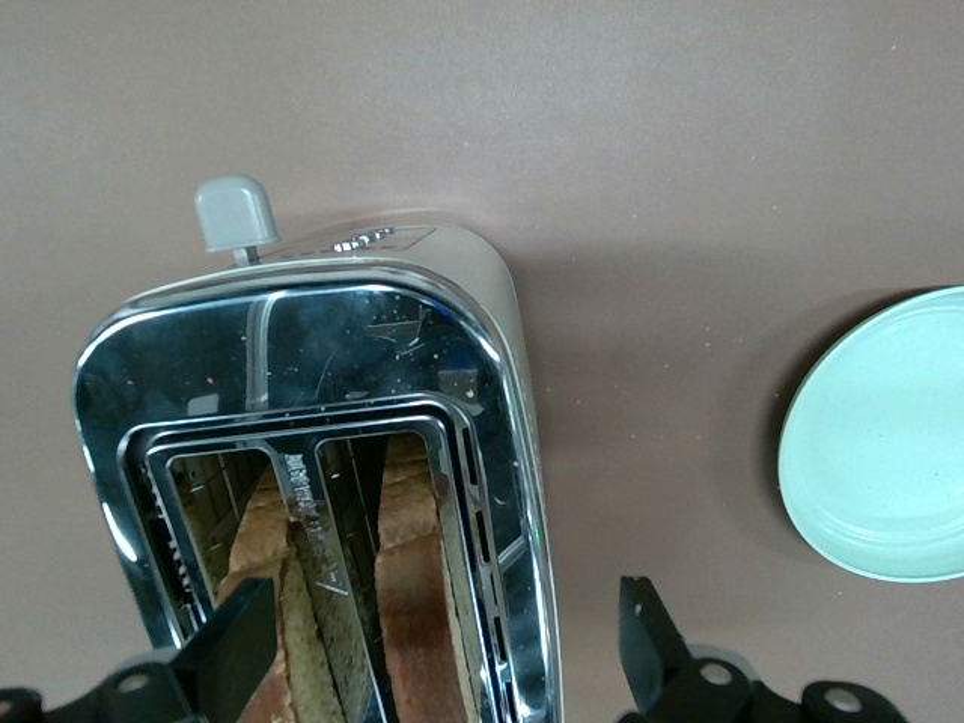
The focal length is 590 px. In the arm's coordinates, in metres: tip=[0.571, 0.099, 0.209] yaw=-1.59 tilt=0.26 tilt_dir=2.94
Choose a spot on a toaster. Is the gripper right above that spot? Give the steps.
Toaster: at (286, 362)
Going straight down, the gripper lands at: (460, 520)
Offset right in the picture ≈ -0.051 m
Offset up in the picture ≈ 0.057 m
Picture right, in the arm's axes = (cos(yaw), sin(yaw)) = (cos(-1.59), sin(-1.59)) = (-0.019, -1.000)
Picture up, in the arm's axes = (-sin(yaw), cos(yaw)) = (1.000, -0.019)
Move = offset right × picture right + offset up × picture up = -0.051 × (-0.019, -1.000) + 0.057 × (1.000, -0.019) = (0.058, 0.050) m
Goal = tip + move = (0.571, 0.099) + (0.058, 0.050) = (0.629, 0.149) m
Length of the move = √(0.058² + 0.050²) = 0.077 m
Lined up (within 0.02 m)? 0.077 ≥ 0.02, so no
